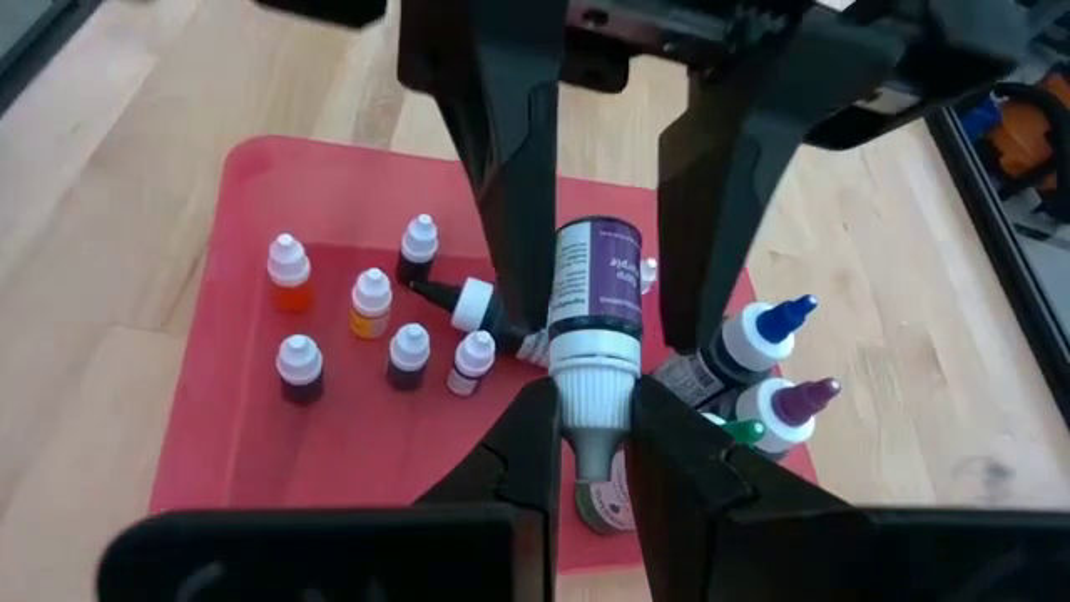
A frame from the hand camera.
If objects are stored in an array ordered by image column, with index 0 at the left, which gets index 0: the blue-topped bottle near column 753, row 343 or the white cap near column 298, row 362?
1. the white cap
2. the blue-topped bottle
1.
If an outpainting tool extended the scene outward past the blue-topped bottle near column 753, row 343, away from the white cap near column 298, row 362, which border would grow, left or right?
1. right
2. left
1.
Is the red tray near column 358, row 450 closest to the left or right edge of the photo?
1. left
2. right
1.
